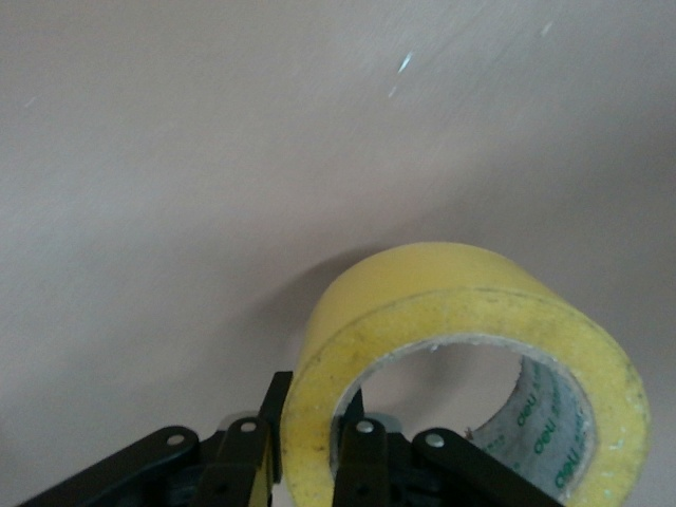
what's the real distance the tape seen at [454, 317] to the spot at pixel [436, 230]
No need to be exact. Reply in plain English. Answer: My estimate is 10 centimetres.
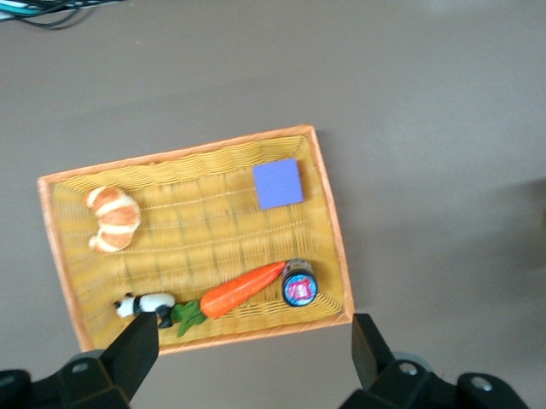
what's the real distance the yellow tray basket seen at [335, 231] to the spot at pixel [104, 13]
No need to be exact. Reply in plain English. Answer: My estimate is 49 centimetres.
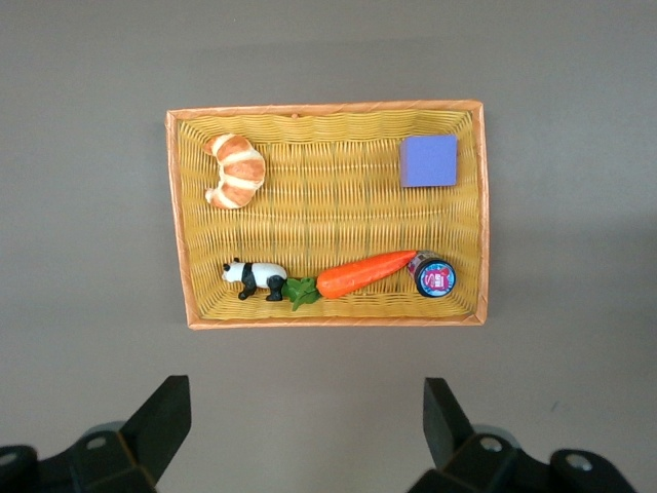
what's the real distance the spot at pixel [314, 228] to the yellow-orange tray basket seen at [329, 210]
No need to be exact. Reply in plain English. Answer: My estimate is 3 centimetres.
